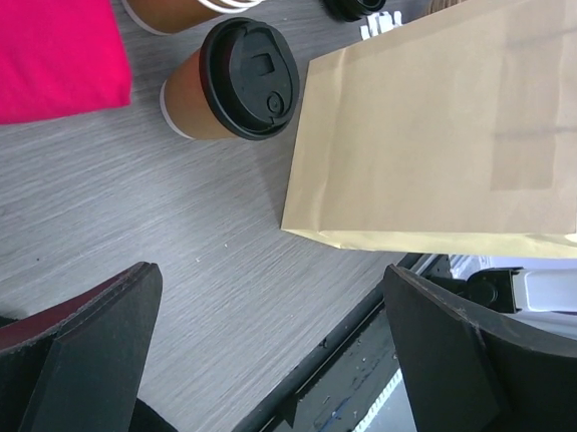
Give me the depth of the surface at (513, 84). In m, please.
0.297 meters
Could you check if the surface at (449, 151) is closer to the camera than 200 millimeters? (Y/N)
N
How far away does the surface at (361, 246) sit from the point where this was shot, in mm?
447 millimeters
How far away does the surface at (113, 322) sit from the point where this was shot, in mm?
104 millimeters
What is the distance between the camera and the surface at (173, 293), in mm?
344 millimeters
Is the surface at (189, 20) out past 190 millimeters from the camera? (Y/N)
Y
